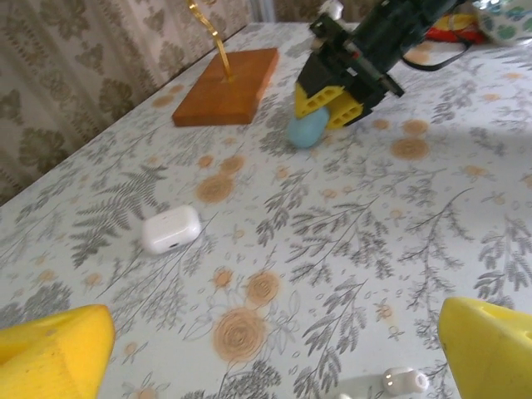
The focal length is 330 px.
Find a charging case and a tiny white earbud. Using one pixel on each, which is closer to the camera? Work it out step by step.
Charging case: at (174, 228), depth ≈ 31.1 cm
Tiny white earbud: at (400, 380), depth ≈ 19.8 cm
Compare the depths: 19.8 < 31.1
Closer to the camera: tiny white earbud
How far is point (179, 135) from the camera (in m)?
0.467
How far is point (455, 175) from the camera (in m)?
0.315
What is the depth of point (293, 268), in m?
0.279
